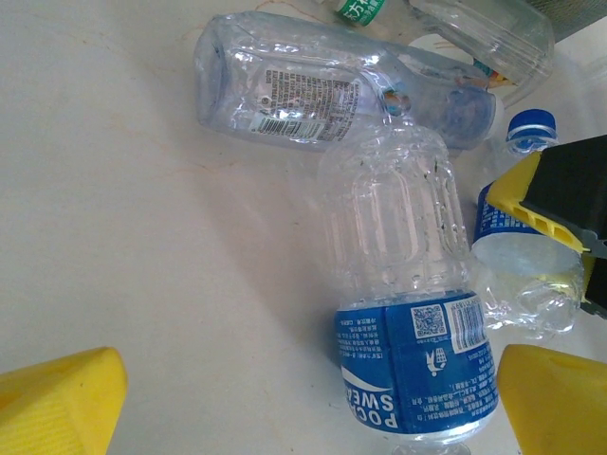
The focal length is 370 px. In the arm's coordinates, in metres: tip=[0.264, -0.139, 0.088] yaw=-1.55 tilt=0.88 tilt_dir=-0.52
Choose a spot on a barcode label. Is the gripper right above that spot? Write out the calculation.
Barcode label: at (465, 313)
Going straight down, the gripper lands at: (218, 353)
Gap right in the picture ≈ 0.075 m
Gap up in the picture ≈ 0.014 m
Picture right, in the arm's axes = (cos(yaw), sin(yaw)) = (cos(-1.55), sin(-1.55)) = (0.021, -1.000)
Picture up, in the arm's axes = (-sin(yaw), cos(yaw)) = (1.000, 0.021)
Move = gap right × picture right + gap up × picture up = 0.075 × (0.021, -1.000) + 0.014 × (1.000, 0.021) = (0.016, -0.075) m
Target = tip + move = (0.264, -0.139) + (0.016, -0.075) = (0.280, -0.214) m
Distance to move = √(0.016² + (-0.075)²) = 0.077 m
Lined up (within 0.02 m)? 0.077 ≥ 0.02, so no
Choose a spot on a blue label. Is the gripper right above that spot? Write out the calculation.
Blue label: at (418, 369)
Going straight down, the gripper lands at: (218, 353)
Gap right in the picture ≈ 0.057 m
Gap up in the picture ≈ -0.005 m
Picture right, in the arm's axes = (cos(yaw), sin(yaw)) = (cos(-1.55), sin(-1.55)) = (0.021, -1.000)
Picture up, in the arm's axes = (-sin(yaw), cos(yaw)) = (1.000, 0.021)
Move = gap right × picture right + gap up × picture up = 0.057 × (0.021, -1.000) + (-0.005) × (1.000, 0.021) = (-0.004, -0.057) m
Target = tip + move = (0.264, -0.139) + (-0.004, -0.057) = (0.260, -0.196) m
Distance to move = √((-0.004)² + (-0.057)²) = 0.057 m
Lined up (within 0.02 m)? 0.057 ≥ 0.02, so no
